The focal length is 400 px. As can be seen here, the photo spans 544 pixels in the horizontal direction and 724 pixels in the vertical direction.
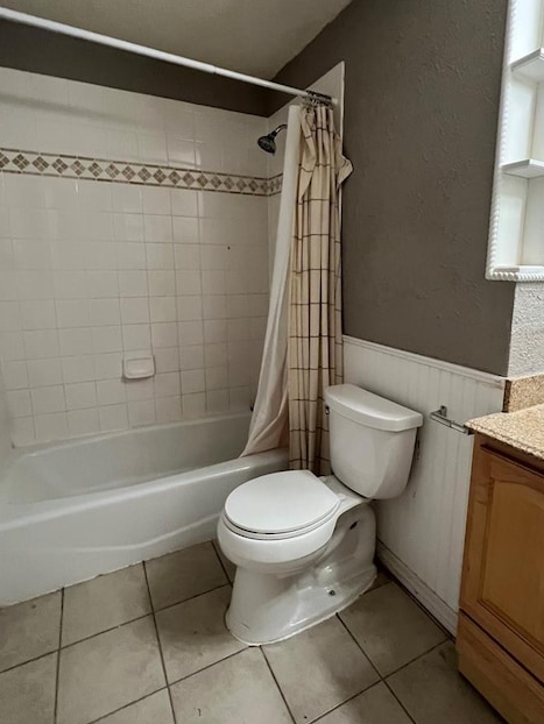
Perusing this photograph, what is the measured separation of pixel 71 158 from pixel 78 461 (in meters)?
1.50

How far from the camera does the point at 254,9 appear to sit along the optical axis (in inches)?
60.7

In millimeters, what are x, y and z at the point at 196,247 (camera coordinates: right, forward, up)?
(-412, 2233, 654)

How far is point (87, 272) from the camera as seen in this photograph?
206 cm

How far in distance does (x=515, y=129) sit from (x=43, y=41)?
2047 mm

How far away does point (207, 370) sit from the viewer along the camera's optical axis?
95.2 inches

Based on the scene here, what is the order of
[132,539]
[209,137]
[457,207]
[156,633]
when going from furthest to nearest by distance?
1. [209,137]
2. [132,539]
3. [156,633]
4. [457,207]

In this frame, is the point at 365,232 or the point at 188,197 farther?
the point at 188,197

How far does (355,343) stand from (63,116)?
1740 mm

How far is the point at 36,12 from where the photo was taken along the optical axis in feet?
5.33

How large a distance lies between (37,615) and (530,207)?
84.7 inches

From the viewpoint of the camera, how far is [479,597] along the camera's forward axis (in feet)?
3.56

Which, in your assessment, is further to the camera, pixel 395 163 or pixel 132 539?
pixel 132 539

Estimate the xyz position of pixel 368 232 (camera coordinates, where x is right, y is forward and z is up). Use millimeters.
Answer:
(396, 1532, 527)

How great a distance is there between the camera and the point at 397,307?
56.7 inches

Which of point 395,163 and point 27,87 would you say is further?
point 27,87

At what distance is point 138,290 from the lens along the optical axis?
216 cm

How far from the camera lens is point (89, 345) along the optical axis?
2137 millimetres

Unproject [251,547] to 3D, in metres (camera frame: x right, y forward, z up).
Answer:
(-0.06, 1.27, -0.57)

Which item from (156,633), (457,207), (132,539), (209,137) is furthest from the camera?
(209,137)

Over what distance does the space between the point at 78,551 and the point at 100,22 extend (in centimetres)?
219

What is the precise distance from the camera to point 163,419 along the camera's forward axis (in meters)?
2.37

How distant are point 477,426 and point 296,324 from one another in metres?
0.93
